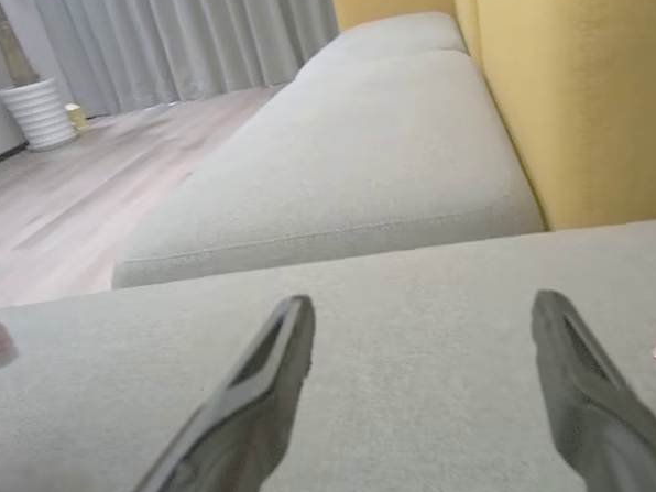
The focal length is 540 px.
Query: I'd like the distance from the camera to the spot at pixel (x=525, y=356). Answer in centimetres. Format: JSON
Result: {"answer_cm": 30.6}
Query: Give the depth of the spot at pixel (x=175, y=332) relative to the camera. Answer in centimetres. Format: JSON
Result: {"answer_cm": 44.0}
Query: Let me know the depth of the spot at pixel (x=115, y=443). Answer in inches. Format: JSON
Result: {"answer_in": 13.3}
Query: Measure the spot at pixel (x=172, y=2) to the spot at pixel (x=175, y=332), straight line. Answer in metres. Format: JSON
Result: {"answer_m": 3.897}
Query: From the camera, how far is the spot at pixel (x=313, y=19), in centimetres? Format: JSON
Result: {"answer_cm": 372.8}
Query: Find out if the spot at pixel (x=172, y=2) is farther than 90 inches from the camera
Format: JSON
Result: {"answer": true}
